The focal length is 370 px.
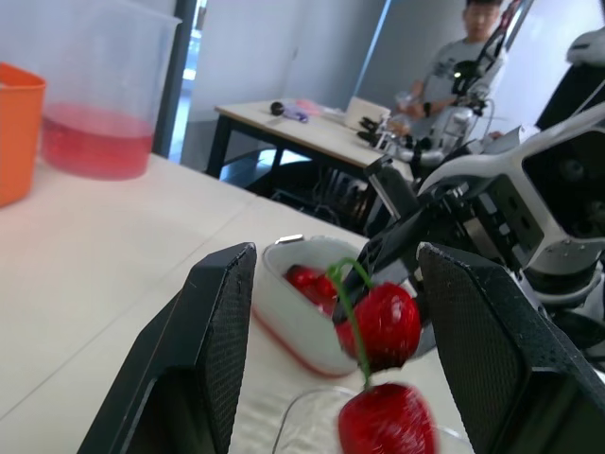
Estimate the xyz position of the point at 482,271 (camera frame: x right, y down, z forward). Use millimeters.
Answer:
(36, 9, 73)

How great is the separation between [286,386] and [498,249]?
0.807 ft

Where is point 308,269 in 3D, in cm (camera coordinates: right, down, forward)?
(0.7, 4.9, 44.6)

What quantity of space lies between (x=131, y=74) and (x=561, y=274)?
22.87 inches

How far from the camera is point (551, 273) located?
0.932ft

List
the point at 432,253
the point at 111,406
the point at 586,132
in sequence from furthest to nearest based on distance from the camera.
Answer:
the point at 586,132, the point at 432,253, the point at 111,406

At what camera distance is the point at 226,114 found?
50.83 inches

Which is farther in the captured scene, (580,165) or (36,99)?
(36,99)

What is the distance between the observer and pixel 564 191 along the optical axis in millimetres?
142

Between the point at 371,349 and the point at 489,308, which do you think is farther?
the point at 371,349

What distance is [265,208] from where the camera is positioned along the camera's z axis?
70.3 centimetres

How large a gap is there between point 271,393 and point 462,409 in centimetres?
27.5

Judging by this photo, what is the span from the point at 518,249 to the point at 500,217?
15 millimetres

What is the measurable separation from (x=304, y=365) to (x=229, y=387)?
1.024 ft

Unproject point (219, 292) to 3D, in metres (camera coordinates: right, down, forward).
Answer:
(-0.015, 0.012, 0.069)

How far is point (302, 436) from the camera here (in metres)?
0.293

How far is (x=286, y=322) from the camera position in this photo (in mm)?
357

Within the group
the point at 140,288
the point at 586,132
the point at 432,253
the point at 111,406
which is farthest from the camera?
the point at 140,288

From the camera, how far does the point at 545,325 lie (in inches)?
2.39

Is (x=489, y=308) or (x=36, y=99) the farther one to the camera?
(x=36, y=99)

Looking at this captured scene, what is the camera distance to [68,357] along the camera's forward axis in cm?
29.4

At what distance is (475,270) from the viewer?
0.241 ft
